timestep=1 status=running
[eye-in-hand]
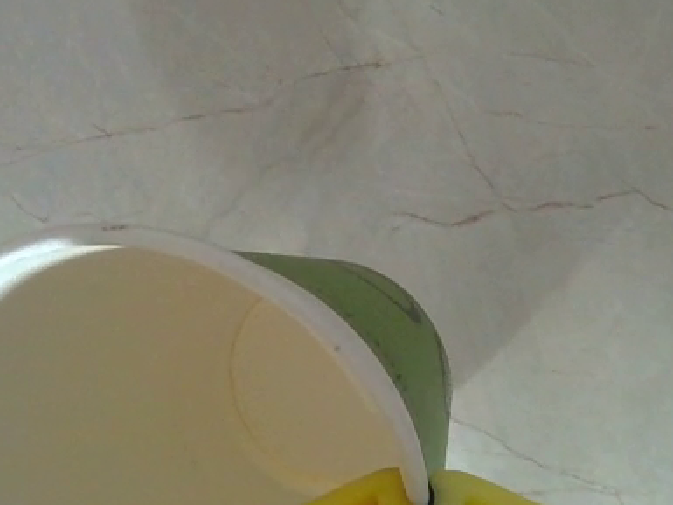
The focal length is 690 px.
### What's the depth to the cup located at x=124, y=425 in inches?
It's roughly 5.5 inches from the lens.

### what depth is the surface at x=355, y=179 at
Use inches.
It's roughly 8.2 inches from the lens.

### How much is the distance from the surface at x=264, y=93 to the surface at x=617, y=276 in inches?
I'd say 4.7 inches.

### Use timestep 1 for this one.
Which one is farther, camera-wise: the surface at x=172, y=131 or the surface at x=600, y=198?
That's the surface at x=172, y=131.

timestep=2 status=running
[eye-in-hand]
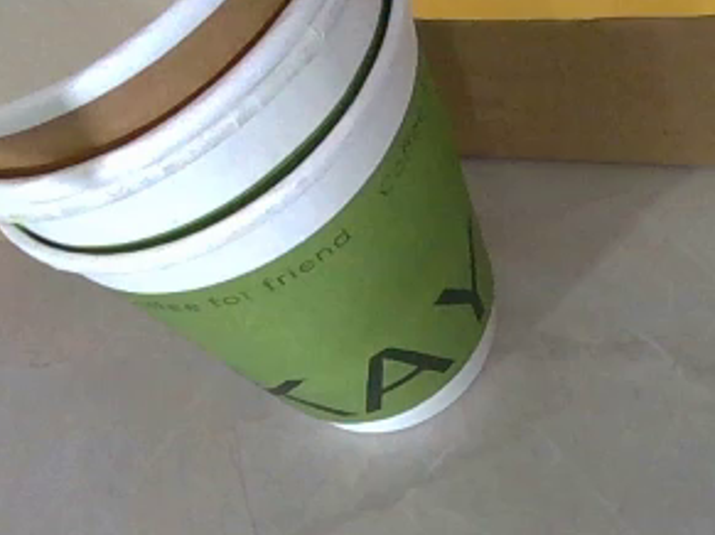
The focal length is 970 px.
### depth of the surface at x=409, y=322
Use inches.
Around 8.0 inches.

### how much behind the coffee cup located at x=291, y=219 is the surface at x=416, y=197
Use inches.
The surface at x=416, y=197 is farther by 1.0 inches.

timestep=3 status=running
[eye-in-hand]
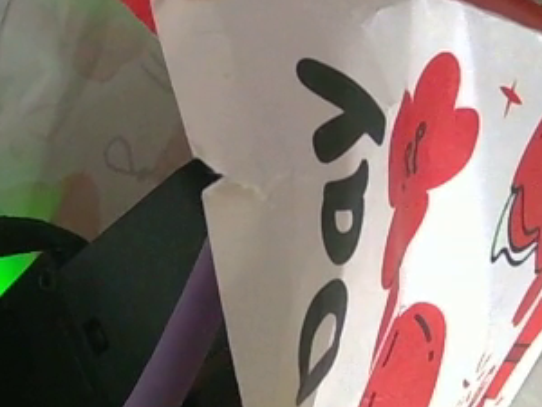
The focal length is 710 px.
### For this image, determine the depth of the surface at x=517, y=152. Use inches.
I'd say 6.2 inches.

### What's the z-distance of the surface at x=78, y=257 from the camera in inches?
6.2 inches from the camera.

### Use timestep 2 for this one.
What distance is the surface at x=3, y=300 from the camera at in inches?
It's about 13.0 inches away.

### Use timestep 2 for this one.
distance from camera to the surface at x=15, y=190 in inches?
Somewhere near 5.5 inches.

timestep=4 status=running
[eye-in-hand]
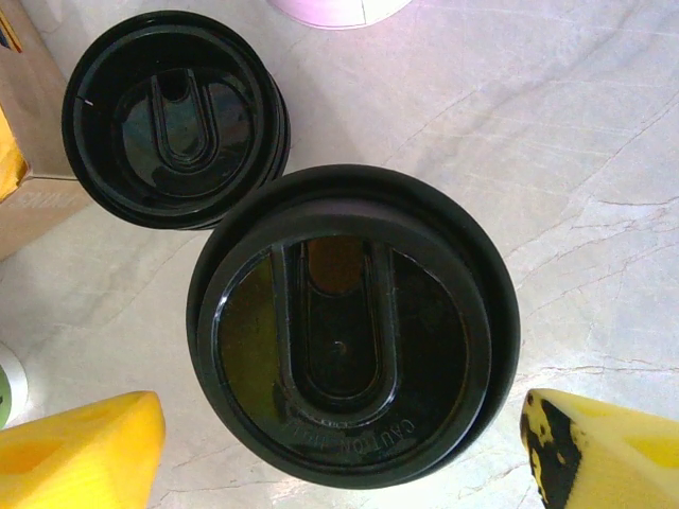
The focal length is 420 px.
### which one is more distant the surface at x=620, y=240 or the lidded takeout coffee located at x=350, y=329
I think the surface at x=620, y=240.

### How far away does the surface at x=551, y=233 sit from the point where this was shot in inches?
Somewhere near 8.0 inches.

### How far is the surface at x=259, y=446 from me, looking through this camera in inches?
Looks like 4.4 inches.

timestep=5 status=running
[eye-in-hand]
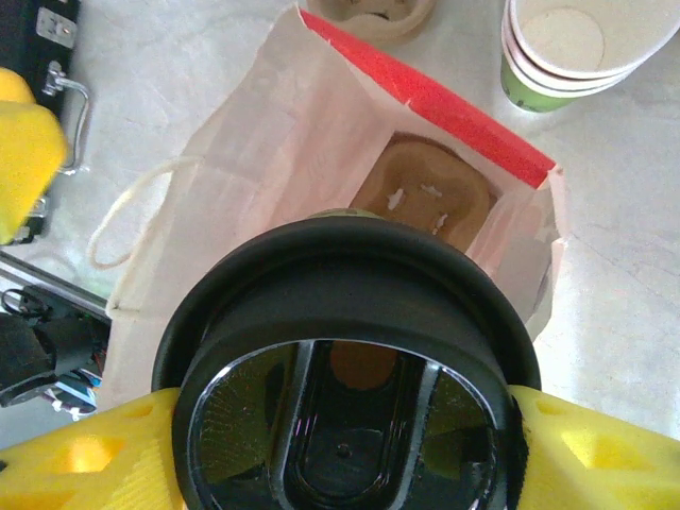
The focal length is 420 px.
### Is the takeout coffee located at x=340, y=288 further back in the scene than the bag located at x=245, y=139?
No.

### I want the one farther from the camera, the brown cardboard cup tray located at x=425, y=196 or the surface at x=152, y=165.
The surface at x=152, y=165 lies farther out.

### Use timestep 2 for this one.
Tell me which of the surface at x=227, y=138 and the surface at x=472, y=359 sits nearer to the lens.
the surface at x=227, y=138

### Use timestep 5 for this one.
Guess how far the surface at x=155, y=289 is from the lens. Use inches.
It's roughly 7.9 inches from the lens.

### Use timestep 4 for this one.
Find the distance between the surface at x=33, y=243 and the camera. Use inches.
Close to 9.6 inches.

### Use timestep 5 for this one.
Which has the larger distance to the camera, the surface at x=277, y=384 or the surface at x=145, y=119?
The surface at x=145, y=119 sits farther back.

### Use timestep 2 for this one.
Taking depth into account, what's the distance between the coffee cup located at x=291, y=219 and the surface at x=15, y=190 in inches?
That's roughly 1.7 inches.

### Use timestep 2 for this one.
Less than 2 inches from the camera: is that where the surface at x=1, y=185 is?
No.

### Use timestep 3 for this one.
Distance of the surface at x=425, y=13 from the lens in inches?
About 4.1 inches.

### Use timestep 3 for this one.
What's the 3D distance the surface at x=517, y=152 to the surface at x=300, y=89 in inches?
Approximately 3.5 inches.

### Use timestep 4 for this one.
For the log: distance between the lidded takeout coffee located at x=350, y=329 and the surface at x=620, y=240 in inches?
Looks like 6.7 inches.

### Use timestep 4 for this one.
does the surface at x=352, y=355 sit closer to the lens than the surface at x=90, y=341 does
Yes.

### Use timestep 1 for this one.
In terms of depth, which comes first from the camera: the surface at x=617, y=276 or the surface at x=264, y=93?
The surface at x=617, y=276 is in front.

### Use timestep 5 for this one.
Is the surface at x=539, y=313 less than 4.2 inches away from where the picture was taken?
No.

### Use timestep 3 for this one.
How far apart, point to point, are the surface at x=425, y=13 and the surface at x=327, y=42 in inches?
The distance is about 0.9 inches.

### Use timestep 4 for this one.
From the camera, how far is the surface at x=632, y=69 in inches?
Somewhere near 7.4 inches.

